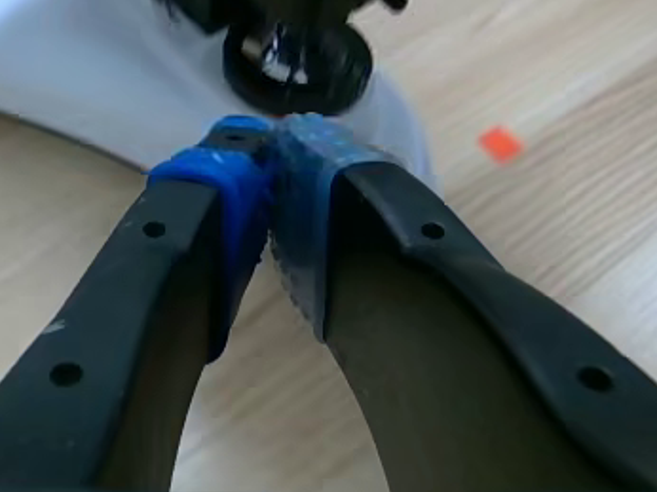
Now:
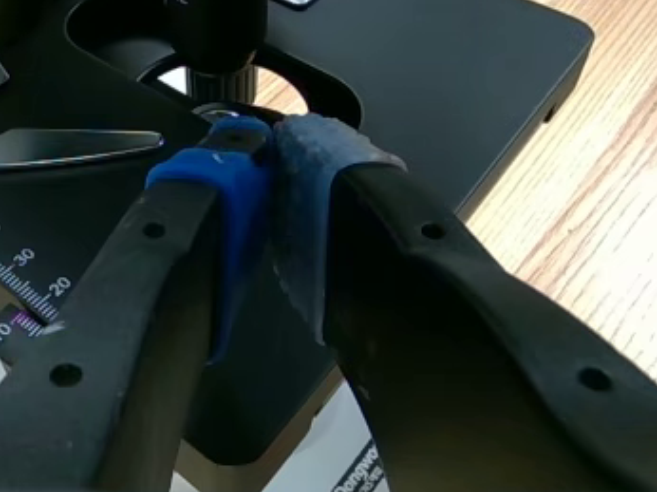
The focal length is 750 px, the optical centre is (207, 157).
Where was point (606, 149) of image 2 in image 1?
[655, 58]
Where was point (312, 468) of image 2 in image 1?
hidden
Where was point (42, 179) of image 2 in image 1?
out of view
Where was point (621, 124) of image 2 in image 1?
out of view
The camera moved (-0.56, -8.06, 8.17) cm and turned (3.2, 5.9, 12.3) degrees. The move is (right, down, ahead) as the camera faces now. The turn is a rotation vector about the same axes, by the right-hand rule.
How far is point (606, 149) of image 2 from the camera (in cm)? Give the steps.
In image 1: (655, 58)
Lens distortion: small
Corrected for the turn = (655, 58) rotated by (-3.2, -5.9, -12.3) degrees = (529, 25)
Parallax in y = 25 − 149 = -124 px
Pixels from centre = 25 − 157 = -132 px
Depth = (focal length × move down − pixels from centre × move ahead) ÷ parallax = (750 × (-8.06) − (-132) × 8.17) ÷ (-124) = (-6045 − (-1078.44)) ÷ (-124) = -4966.56 ÷ (-124) = 40.1 cm
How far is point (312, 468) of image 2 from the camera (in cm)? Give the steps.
In image 1: hidden, so can't triangulate
Depth by eye ≈ 22.9 cm
